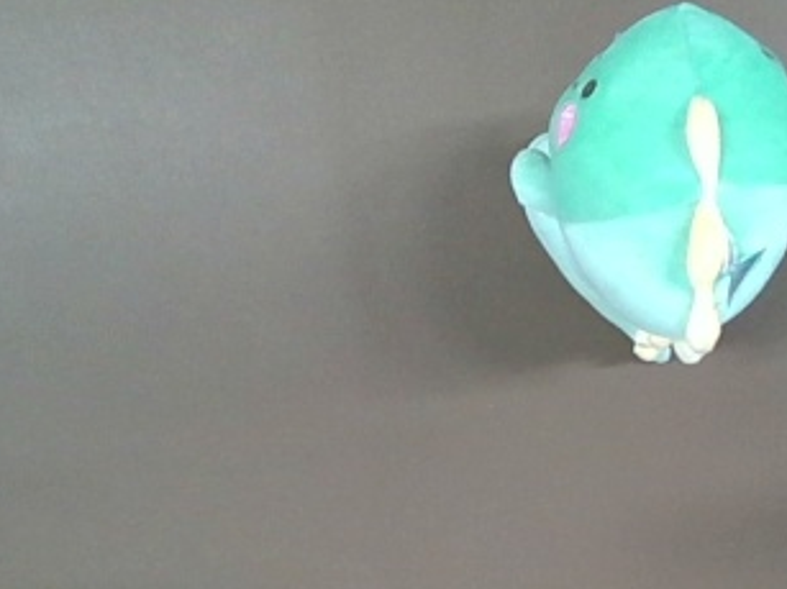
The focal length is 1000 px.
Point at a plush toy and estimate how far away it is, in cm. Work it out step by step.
Pixel: (665, 185)
Opposite edges: (571, 83), (776, 269)
Apparent size = sqrt((776 - 571)^2 + (269 - 83)^2) = 277 px
Real size: about 10.8 cm
Depth = focal length * real size / apparent size = 1000 * 10.8 / 277 = 39.0 cm
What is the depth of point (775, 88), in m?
0.372
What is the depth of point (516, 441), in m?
0.567
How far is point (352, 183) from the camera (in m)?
0.537
